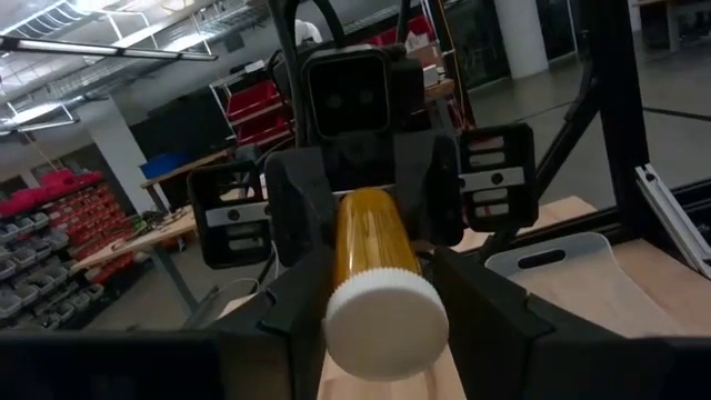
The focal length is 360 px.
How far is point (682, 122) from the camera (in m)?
2.74
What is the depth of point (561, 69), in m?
5.10
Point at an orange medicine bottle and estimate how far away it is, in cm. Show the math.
Position in the image: (386, 323)
Opposite edges: (326, 310), (419, 266)
Span in pixels = sqrt((419 - 326)^2 + (310 - 266)^2) = 103 px
Real span: about 2.2 cm
Depth = focal length * real span / span in pixels = 360 * 2.2 / 103 = 7.7 cm
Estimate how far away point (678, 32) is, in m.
4.25
